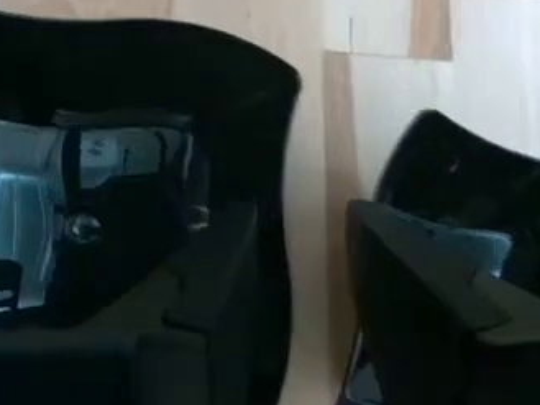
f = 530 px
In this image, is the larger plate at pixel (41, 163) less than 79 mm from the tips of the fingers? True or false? True.
